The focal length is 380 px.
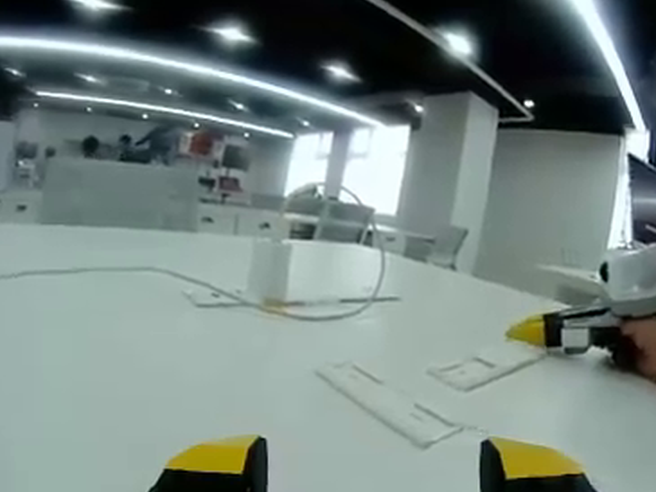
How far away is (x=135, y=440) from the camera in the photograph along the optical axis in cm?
15.2

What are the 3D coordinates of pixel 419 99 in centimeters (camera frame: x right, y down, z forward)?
(107.9, -183.2, 438.1)

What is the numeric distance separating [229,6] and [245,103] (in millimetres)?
2320

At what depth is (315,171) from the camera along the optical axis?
5.80 metres

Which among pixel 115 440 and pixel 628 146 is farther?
pixel 628 146

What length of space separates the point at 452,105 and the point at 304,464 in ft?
14.50

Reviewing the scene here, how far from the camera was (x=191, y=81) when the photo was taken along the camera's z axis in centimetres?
474.6

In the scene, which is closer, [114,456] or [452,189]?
[114,456]

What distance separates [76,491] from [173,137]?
5660 millimetres

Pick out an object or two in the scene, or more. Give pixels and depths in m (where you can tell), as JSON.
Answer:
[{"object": "looped cable", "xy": [335, 316]}, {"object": "white bench", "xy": [54, 390], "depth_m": 0.173}, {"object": "socket holder cover", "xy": [487, 370], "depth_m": 0.304}]

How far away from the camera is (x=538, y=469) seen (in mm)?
75

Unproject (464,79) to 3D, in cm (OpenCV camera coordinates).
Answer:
(145.6, -189.7, 378.4)

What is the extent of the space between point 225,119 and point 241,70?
105.0 cm

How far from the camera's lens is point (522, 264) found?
4039mm

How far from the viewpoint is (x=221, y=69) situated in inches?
176.79

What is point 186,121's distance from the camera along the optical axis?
525.7 cm

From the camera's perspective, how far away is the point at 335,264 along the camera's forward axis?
810 mm
